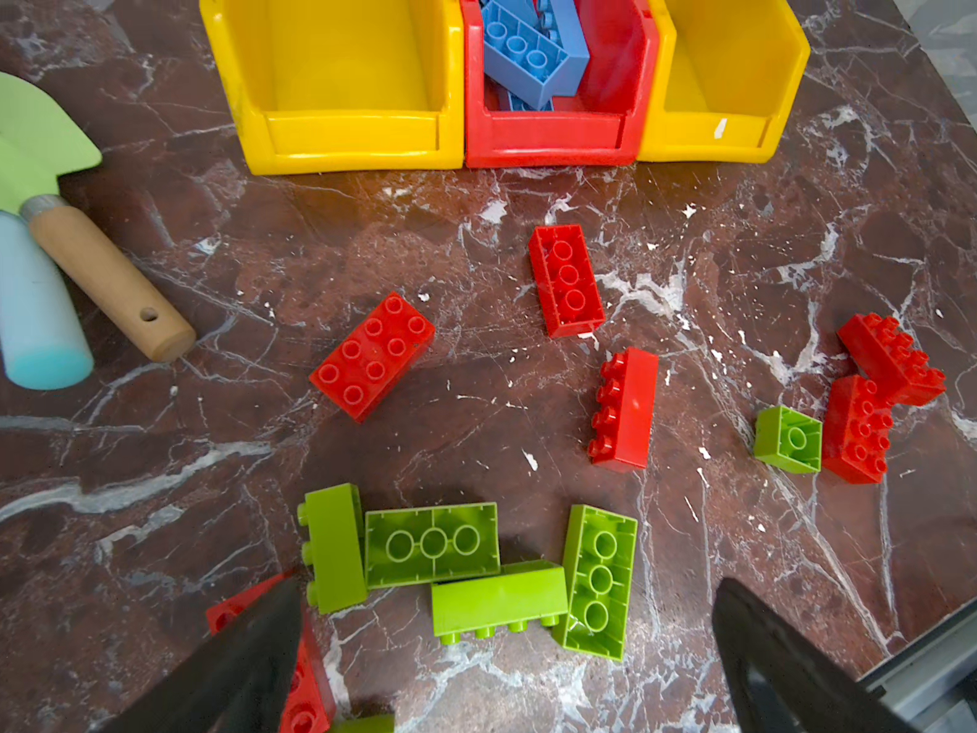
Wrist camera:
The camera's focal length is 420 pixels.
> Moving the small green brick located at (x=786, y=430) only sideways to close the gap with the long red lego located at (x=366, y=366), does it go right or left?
Left.
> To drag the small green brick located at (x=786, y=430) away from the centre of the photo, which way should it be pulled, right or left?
Right.
